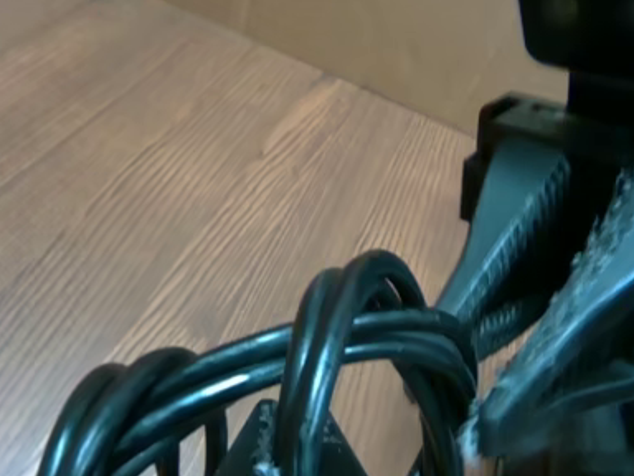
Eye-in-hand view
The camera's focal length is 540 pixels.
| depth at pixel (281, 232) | 0.63 meters. |
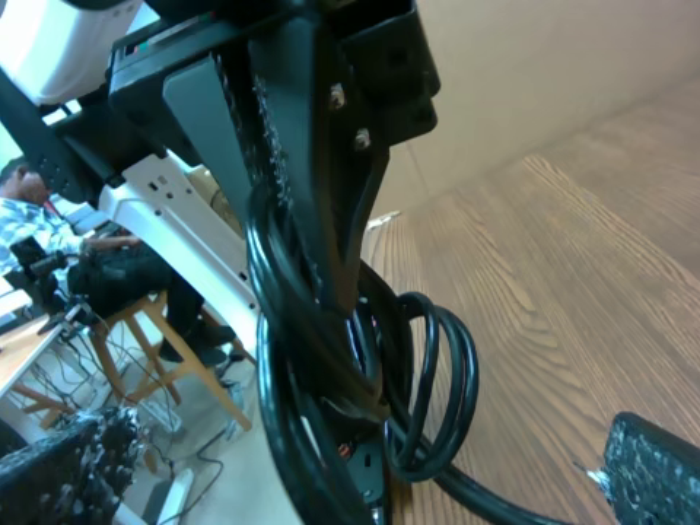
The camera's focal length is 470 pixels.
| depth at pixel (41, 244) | 1.70 meters. |
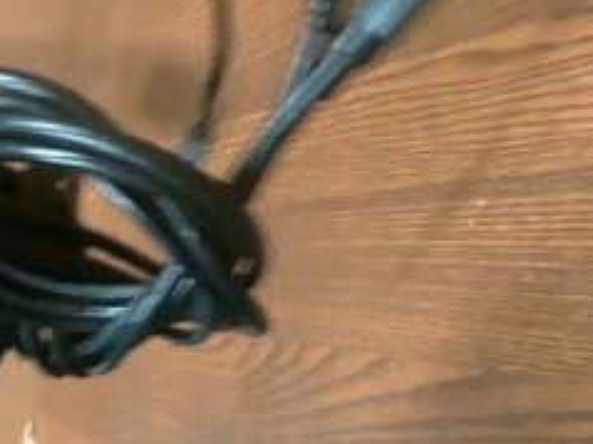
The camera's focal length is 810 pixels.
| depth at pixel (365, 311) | 0.45 meters. |
